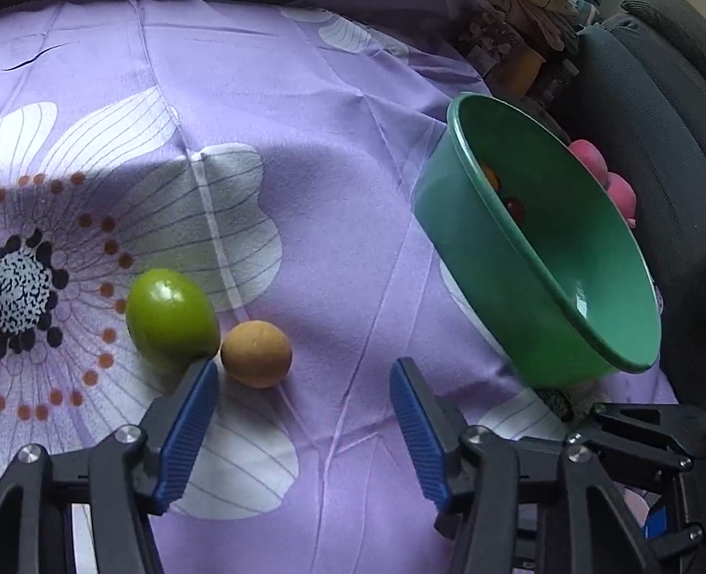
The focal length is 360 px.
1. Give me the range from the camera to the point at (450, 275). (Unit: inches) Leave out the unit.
6.5
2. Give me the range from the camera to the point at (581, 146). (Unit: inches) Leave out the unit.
18.1
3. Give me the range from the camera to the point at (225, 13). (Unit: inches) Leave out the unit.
10.8
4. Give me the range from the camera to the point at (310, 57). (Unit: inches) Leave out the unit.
10.9
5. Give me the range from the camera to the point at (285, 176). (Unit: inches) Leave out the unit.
6.2
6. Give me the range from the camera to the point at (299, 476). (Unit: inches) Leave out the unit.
4.8
